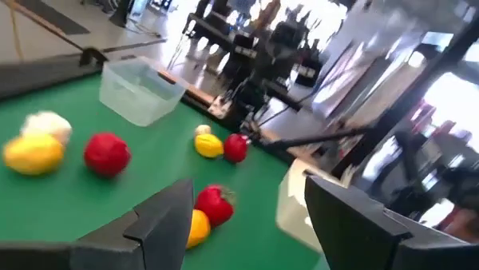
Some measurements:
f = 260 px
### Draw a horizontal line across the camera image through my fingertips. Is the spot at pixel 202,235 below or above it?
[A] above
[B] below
B

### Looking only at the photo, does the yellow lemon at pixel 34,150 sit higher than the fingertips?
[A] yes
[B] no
A

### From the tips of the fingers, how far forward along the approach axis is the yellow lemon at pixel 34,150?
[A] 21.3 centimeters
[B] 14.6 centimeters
A

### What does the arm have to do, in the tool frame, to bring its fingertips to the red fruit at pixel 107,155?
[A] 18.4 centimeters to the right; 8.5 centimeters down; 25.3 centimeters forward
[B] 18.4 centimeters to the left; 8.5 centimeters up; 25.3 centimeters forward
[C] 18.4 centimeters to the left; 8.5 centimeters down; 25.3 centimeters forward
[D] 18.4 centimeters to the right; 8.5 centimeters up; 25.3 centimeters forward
C

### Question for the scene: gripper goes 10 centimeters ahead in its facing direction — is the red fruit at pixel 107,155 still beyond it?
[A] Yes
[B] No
A

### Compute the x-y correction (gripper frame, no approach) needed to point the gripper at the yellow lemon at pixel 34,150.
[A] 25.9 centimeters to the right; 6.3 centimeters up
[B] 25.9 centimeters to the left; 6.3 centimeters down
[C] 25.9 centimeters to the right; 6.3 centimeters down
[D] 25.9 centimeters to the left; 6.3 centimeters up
B

